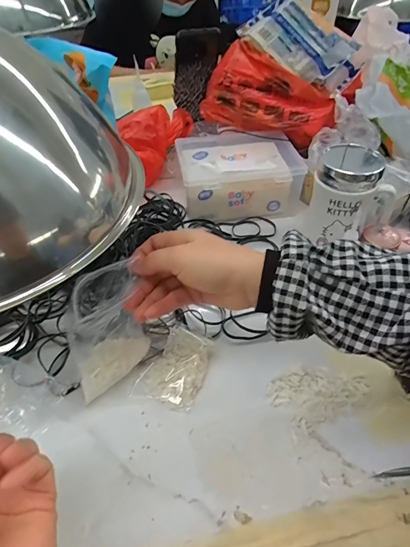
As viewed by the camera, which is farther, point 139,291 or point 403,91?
point 403,91

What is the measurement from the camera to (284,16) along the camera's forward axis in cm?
55.1

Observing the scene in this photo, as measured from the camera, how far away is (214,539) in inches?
11.18

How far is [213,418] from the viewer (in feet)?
1.162

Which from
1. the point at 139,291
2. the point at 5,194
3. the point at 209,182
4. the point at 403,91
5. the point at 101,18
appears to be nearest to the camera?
the point at 5,194

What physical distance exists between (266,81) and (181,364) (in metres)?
0.439

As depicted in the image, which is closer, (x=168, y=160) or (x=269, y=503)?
(x=269, y=503)

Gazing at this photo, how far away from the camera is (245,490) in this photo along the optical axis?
30.8 centimetres

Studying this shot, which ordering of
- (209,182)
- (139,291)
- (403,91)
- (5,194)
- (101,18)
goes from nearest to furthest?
1. (5,194)
2. (139,291)
3. (209,182)
4. (403,91)
5. (101,18)

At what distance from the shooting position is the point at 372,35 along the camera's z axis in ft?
1.940

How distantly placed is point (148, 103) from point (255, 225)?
0.472 metres

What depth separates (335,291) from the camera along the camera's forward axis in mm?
267

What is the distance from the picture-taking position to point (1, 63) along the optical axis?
10.29 inches

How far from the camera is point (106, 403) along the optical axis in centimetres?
36.6

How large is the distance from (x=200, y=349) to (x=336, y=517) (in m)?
0.188

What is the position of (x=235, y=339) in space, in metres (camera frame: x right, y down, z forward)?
(0.034, 0.075, 0.412)

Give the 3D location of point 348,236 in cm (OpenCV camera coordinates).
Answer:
(17.1, -4.4, 42.8)

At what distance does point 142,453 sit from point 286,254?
0.740ft

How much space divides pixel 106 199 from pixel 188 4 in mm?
1072

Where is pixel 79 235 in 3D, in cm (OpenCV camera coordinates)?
(-10.3, -3.1, 29.6)

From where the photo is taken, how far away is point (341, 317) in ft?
0.885

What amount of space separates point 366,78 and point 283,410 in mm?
510

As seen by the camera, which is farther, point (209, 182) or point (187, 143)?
point (187, 143)
